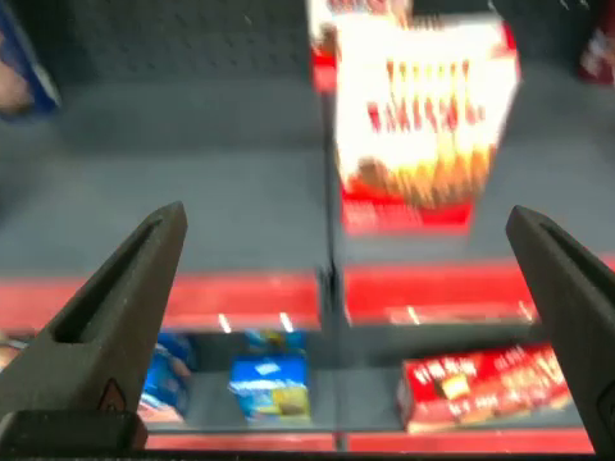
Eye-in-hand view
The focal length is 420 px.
The estimated distance from pixel (0, 299) to the red-and-white wafer box at (426, 122) is 33.4 centimeters.
In camera coordinates, the red-and-white wafer box at (426, 122) has a depth of 26.2 centimeters.
The image puts pixel (165, 380) at a depth of 59.6 centimeters.
Along the camera's viewing axis, pixel (427, 67) is 23.5 centimeters out.
Ranking pixel (242, 210) and pixel (424, 191) by depth, the farther comes out as pixel (242, 210).
The camera's distance to pixel (0, 299) comes out to 32.1 centimeters.
